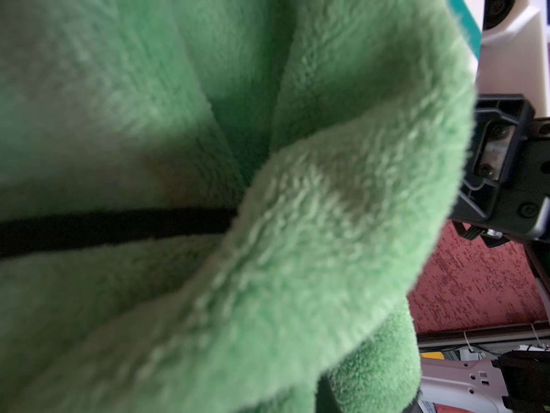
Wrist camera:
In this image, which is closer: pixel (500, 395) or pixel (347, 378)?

pixel (347, 378)

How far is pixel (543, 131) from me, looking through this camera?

about 4.5 inches

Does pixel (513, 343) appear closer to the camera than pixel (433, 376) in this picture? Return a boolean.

false

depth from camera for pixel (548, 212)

about 4.1 inches

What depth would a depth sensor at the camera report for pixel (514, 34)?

about 4.8 inches

